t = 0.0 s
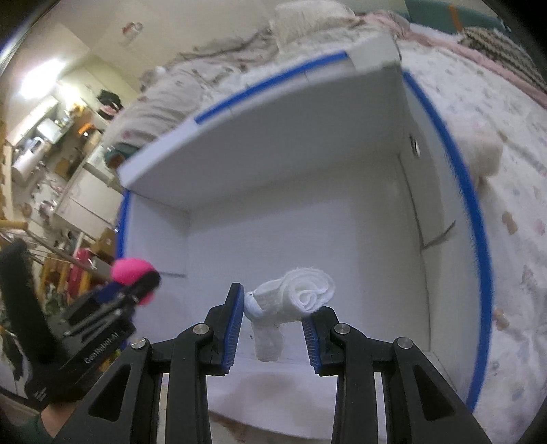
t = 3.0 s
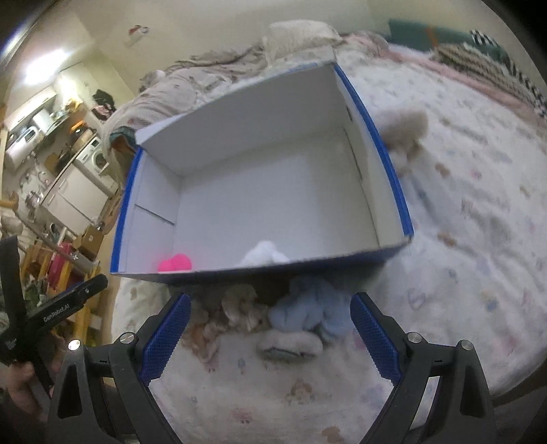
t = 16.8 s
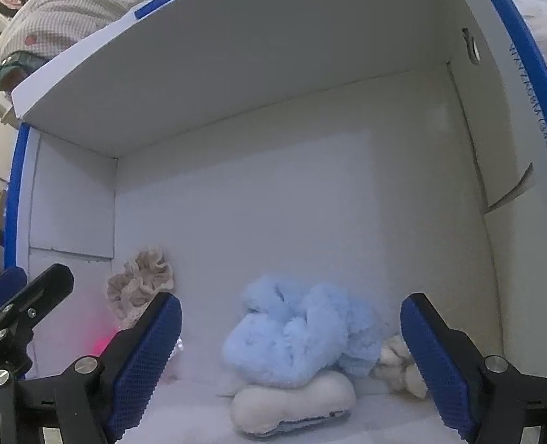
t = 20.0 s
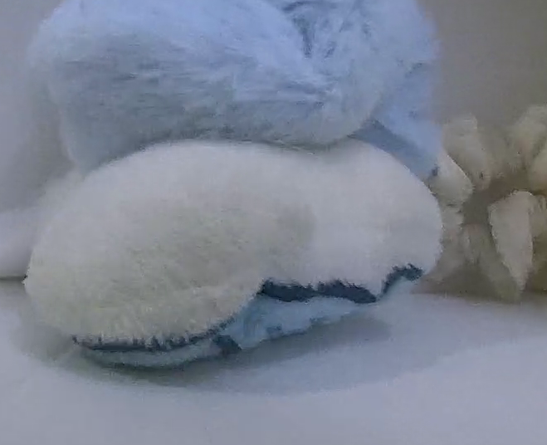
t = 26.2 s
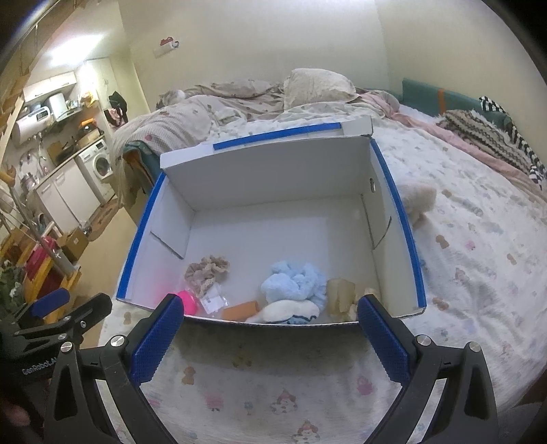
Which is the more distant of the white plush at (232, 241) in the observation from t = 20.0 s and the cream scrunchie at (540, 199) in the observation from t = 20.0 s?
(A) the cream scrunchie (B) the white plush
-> (A)
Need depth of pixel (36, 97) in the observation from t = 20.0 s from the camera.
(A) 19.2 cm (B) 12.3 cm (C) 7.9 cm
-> (B)
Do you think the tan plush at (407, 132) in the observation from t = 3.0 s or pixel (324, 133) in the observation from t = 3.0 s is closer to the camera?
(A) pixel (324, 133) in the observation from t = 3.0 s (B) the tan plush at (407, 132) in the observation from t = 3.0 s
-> (B)
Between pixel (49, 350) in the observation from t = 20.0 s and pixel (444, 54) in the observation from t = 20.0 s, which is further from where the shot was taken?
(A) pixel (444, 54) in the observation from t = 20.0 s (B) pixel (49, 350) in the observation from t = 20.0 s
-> (A)
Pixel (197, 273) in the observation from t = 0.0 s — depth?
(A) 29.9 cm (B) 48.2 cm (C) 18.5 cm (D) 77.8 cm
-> (A)
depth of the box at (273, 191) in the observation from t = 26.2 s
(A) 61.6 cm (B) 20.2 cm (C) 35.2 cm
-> (C)
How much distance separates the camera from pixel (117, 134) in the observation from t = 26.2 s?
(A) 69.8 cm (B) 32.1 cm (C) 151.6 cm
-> (A)
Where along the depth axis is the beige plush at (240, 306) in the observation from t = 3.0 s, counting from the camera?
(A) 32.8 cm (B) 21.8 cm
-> (B)
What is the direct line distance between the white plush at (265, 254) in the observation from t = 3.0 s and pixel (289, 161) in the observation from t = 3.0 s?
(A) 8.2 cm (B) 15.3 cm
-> (B)
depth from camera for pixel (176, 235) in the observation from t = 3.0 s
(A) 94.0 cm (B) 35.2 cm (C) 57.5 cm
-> (B)
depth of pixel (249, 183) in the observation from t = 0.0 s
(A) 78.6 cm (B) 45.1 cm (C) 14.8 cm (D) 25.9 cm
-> (D)
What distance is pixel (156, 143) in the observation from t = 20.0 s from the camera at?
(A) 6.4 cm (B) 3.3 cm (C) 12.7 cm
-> (A)
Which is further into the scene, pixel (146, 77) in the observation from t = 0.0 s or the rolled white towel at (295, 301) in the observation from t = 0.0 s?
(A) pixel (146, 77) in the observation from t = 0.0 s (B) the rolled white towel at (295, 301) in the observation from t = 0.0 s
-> (A)
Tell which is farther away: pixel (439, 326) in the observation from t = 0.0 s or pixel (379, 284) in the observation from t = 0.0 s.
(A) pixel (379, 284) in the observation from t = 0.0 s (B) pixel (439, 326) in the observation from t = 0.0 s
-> (A)
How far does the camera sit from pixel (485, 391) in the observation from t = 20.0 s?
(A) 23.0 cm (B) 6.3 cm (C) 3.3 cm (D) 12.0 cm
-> (B)
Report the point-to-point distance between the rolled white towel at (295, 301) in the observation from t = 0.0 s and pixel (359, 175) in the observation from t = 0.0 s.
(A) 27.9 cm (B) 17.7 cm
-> (B)
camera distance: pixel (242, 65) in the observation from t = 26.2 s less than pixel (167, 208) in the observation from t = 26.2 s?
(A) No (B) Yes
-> (A)
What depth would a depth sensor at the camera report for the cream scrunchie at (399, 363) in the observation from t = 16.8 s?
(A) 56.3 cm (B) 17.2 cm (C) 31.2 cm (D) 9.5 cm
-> (B)
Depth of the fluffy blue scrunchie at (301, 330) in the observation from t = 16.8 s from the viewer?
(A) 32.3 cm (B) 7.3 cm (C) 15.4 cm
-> (C)
